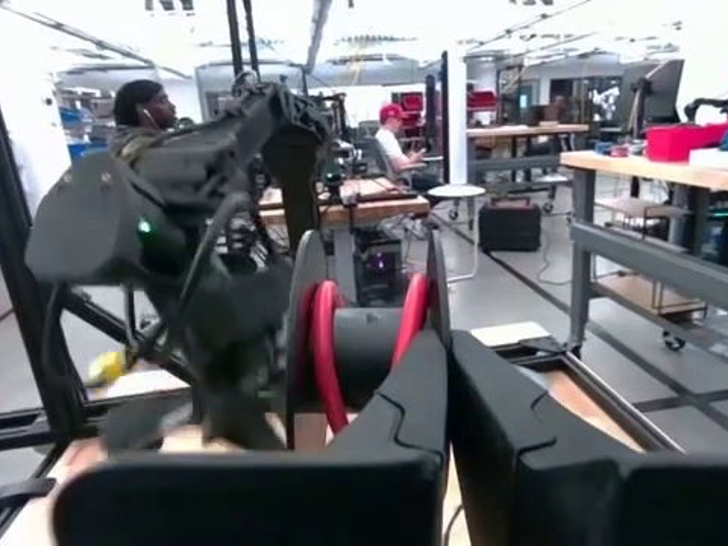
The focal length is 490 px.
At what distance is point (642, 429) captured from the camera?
1.893ft

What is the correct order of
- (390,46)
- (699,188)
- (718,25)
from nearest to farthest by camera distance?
(699,188)
(718,25)
(390,46)

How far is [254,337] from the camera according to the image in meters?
0.33

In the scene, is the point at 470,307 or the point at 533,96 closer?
the point at 470,307

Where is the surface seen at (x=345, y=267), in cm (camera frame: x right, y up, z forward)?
(-8.2, 2.6, 227.2)

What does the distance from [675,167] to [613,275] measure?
2.696ft

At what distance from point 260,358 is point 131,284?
9.2 cm

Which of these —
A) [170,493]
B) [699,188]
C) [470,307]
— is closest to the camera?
[170,493]

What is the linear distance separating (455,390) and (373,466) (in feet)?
0.18

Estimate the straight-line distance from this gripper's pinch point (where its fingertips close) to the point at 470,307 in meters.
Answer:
2.99

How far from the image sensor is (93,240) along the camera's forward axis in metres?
0.28

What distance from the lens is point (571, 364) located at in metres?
0.74

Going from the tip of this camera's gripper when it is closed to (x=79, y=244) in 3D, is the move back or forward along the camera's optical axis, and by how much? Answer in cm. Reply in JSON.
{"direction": "forward", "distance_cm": 17.5}

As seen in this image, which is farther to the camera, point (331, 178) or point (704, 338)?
point (331, 178)

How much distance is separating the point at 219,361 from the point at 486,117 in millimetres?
5306

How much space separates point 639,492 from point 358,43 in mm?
5437

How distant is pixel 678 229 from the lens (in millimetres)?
2024

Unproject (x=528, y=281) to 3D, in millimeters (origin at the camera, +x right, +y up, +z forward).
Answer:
(1155, -57, 3358)

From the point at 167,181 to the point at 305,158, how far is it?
275 mm

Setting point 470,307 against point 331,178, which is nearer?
point 331,178

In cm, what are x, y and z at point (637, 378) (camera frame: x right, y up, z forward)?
(121.5, -46.7, 208.6)

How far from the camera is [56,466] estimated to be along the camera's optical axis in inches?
25.47

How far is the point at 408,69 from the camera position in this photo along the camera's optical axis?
502.6cm

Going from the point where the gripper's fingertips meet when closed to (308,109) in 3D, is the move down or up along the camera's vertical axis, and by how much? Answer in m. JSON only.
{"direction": "up", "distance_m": 0.207}

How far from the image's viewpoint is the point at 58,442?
692 mm

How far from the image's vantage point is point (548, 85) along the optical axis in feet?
16.48

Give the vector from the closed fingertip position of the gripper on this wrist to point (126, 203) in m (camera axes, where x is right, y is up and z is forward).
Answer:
(-0.155, 0.057, 0.183)
